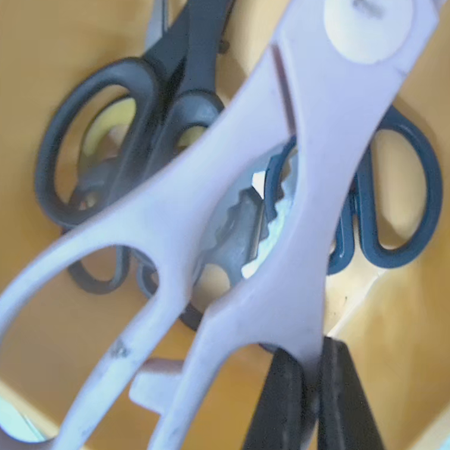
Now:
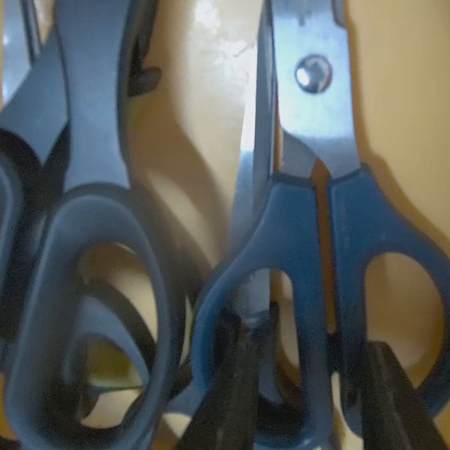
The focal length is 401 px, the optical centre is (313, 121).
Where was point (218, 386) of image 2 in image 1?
on the gripper
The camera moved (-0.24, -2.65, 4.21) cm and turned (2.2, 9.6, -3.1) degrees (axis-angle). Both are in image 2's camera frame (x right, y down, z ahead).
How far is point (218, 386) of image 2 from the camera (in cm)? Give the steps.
Match in image 1: it moves with the camera, so can't triangulate
Depth by eye ≈ 7.6 cm
